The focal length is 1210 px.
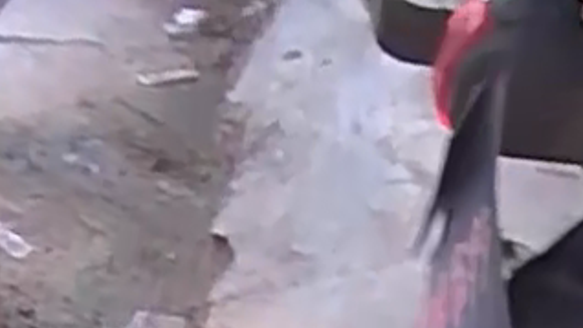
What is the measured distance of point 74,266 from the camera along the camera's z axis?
6.020 feet

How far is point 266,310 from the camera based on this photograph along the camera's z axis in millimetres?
1447

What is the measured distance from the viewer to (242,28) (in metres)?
2.74

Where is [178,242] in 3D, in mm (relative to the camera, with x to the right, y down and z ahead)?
(-169, 118, 1816)

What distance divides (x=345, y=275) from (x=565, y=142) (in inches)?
15.88

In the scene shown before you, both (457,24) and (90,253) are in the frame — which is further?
(90,253)

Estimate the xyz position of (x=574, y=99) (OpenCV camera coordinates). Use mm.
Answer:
(233, -54, 1026)

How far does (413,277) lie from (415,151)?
0.30 metres

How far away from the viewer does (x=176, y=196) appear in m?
1.94

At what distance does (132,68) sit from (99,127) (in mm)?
237

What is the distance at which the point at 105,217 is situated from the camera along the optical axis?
1.98m

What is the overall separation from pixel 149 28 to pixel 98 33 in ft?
0.50

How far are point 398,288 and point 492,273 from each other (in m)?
0.49

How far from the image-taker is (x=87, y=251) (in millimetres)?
1835

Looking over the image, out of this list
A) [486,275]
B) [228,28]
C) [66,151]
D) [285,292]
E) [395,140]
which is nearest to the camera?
[486,275]

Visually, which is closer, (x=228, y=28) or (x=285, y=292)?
(x=285, y=292)

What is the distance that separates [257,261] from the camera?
4.855ft

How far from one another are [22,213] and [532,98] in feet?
3.52

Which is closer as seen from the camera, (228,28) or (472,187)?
(472,187)

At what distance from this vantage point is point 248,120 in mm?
1938

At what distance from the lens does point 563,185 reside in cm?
153.6

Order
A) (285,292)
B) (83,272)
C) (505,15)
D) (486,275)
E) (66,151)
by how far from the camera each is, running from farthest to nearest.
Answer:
1. (66,151)
2. (83,272)
3. (285,292)
4. (505,15)
5. (486,275)

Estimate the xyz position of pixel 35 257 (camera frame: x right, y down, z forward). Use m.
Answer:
(-0.394, 0.145, 1.859)
